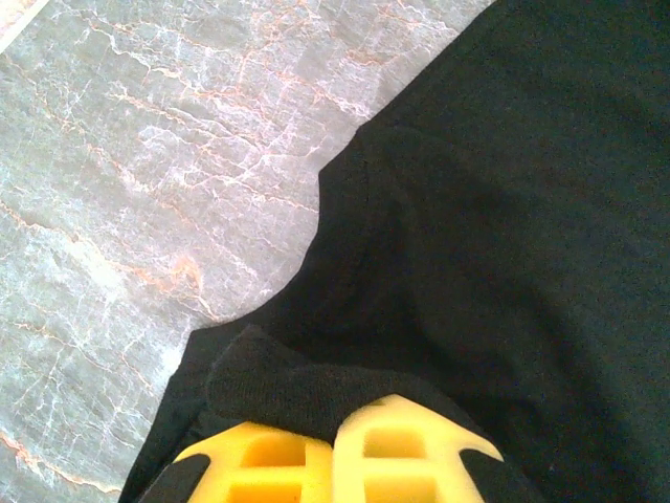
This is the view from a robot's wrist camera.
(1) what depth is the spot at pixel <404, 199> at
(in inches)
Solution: 8.1in
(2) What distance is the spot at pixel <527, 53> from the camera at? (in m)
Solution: 0.201m
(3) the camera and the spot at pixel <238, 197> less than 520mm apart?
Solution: yep
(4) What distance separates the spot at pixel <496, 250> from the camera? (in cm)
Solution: 20.4cm
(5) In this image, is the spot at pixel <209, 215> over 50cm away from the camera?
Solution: nope
